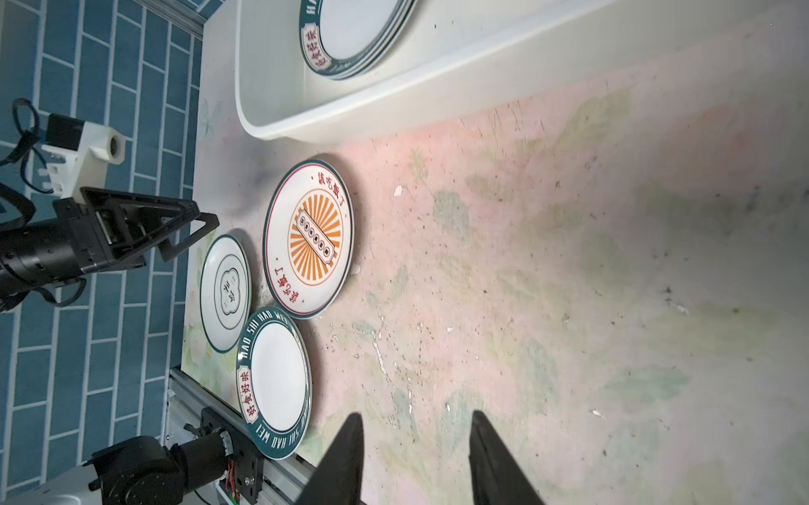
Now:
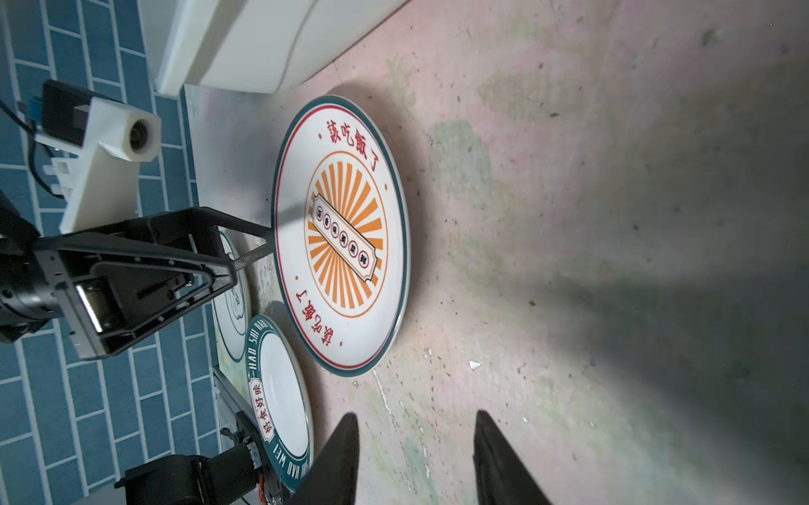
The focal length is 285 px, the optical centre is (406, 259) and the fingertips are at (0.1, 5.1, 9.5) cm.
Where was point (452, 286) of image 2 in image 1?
[440, 283]
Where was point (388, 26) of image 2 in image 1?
[414, 130]
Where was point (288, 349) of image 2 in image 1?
[295, 334]
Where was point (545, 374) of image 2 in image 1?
[489, 330]
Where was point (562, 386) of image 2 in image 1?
[497, 335]
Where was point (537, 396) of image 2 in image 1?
[484, 343]
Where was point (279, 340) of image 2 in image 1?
[283, 327]
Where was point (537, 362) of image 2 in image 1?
[485, 323]
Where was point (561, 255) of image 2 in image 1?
[501, 267]
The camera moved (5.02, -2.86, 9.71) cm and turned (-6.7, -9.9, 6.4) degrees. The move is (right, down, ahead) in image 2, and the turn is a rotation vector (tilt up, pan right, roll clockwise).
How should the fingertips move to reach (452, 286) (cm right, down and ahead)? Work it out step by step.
In image 1: (440, 283)
Lens distortion: small
With the camera's turn undone = (440, 283) rotated by (6.7, 9.9, -6.4) degrees = (492, 243)
Parallax in y = 243 - 286 = -43 px
Pixels from centre = 243 - 259 = -16 px
Depth = (focal length * move down - pixels from centre * move ahead) / parallax = (285 * (-2.86) - (-16) * 9.71) / (-43) = (-815.1 - (-155.36)) / (-43) = -659.74 / (-43) = 15.3 cm
Right of the camera = (x - centre x) * depth / focal length = (452 - 406) * 15.3 / 285 = 2.5 cm
Down from the camera = (y - centre y) * depth / focal length = (286 - 259) * 15.3 / 285 = 1.4 cm
Offset = (right, down, depth) - fingertips = (2.5, 1.4, 15.3) - (0.1, 5.1, 9.5) = (2.4, -3.7, 5.8) cm
Between the fingers? no
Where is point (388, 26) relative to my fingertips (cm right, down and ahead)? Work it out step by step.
In image 1: (414, 130)
Lens distortion: small
With the camera's turn undone = (414, 130) rotated by (6.7, 9.9, -6.4) degrees = (448, 82)
Parallax in x = 448 - 388 = 60 px
Pixels from centre = 448 - 406 = 42 px
Depth = (focal length * move right - pixels from centre * move ahead) / parallax = (285 * 5.02 - 42 * 9.71) / 60 = (1430.7 - 407.82) / 60 = 1022.88 / 60 = 17.0 cm
Right of the camera ~ -1.1 cm
Down from the camera ~ -13.0 cm
Offset = (right, down, depth) - fingertips = (-1.1, -13.0, 17.0) - (0.1, 5.1, 9.5) = (-1.2, -18.1, 7.5) cm
Between the fingers? no
